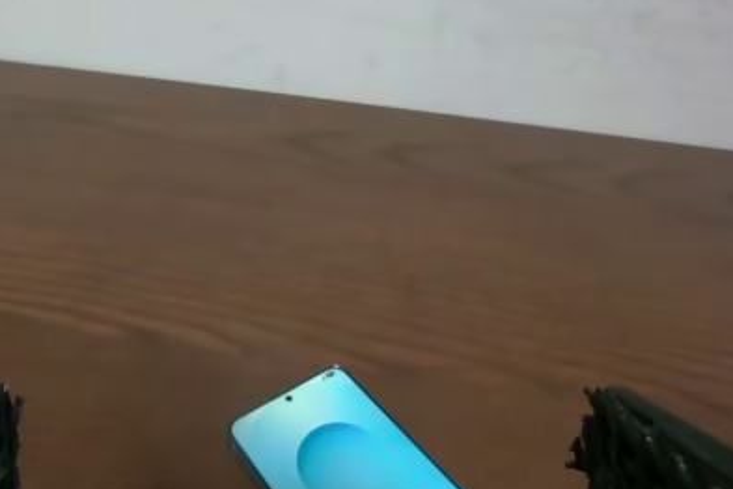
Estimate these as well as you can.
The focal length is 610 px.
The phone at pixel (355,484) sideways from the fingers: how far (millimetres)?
Probably 24mm right.
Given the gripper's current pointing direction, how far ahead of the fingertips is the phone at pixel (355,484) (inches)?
4.2in or so.
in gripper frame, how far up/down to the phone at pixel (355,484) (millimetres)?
It's 145mm down in the gripper's frame.
